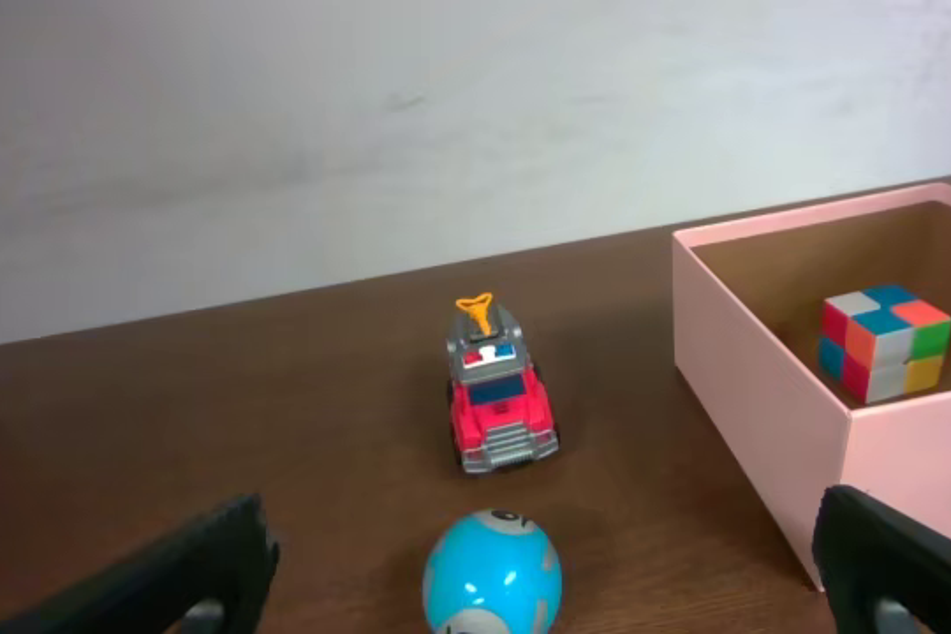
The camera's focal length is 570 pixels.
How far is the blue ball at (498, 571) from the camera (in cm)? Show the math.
Actual span ≈ 5.7 cm
Endpoints: (425, 571), (560, 571)
Apparent span = 560 - 425 = 135 px
Depth = focal length × actual span / apparent span = 570 × 5.7 / 135 = 24.1 cm
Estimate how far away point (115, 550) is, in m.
0.334
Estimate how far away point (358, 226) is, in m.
0.601
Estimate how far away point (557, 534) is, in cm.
30.4
